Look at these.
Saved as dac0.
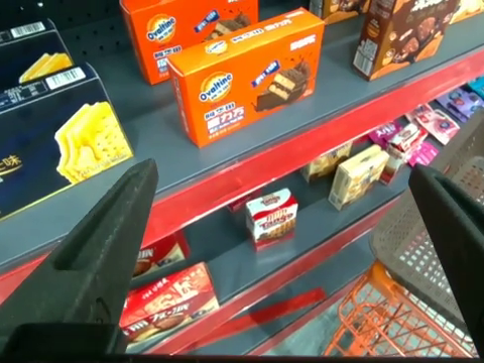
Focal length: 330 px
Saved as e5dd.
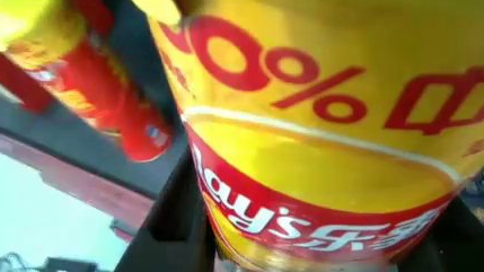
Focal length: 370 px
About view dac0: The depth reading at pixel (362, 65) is 44.5 cm.
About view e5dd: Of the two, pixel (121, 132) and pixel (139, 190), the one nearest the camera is pixel (121, 132).
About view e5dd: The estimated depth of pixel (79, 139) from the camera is 50.7 cm.
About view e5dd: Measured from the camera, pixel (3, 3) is 26.1 cm away.
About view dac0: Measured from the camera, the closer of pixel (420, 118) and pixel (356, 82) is pixel (356, 82).
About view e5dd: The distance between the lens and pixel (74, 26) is 27.7 cm.
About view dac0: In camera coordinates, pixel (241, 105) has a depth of 37.4 cm.
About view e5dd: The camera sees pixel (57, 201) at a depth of 151.5 cm.
